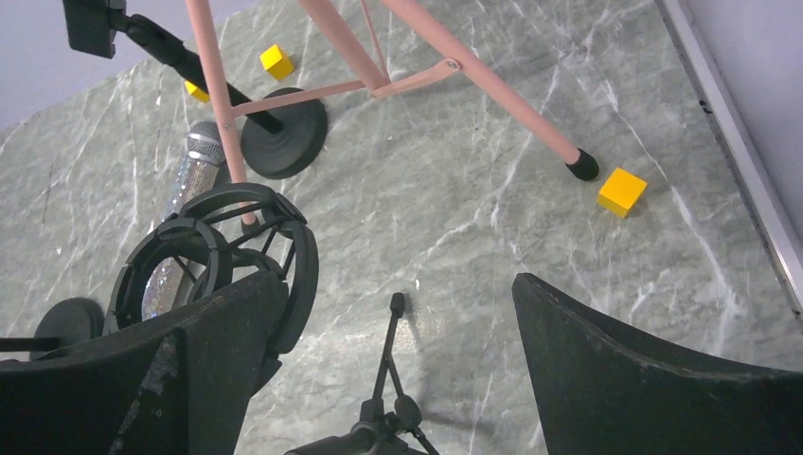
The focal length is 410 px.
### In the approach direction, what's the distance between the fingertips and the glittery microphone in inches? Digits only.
10.8

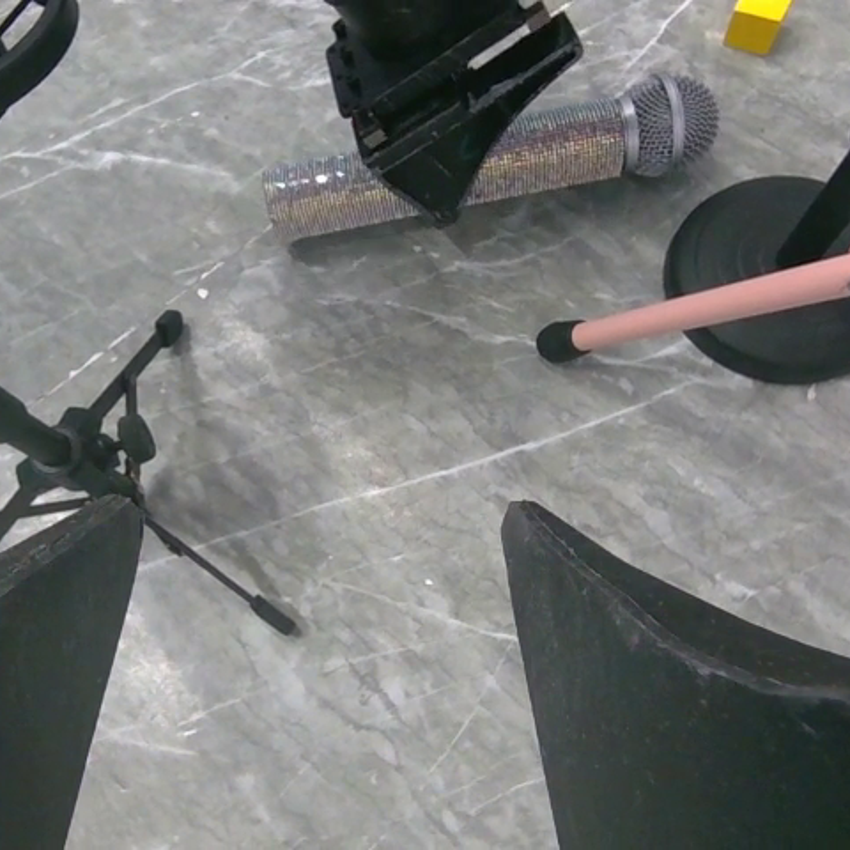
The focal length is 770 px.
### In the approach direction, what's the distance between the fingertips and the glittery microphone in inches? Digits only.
10.6

